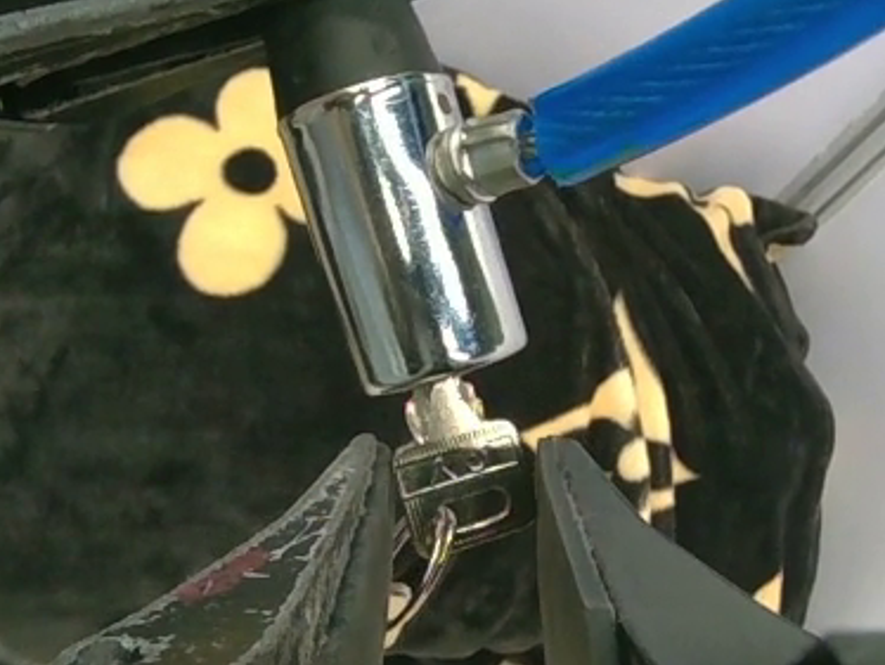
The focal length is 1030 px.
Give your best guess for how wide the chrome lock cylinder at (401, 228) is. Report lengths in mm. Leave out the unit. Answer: 23
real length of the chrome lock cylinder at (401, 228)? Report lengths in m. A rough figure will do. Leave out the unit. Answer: 0.04
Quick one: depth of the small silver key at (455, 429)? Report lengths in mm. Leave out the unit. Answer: 137
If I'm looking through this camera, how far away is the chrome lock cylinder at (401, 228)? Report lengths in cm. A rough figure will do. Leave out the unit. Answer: 13
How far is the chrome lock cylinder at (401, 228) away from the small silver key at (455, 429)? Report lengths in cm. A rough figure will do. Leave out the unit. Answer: 3
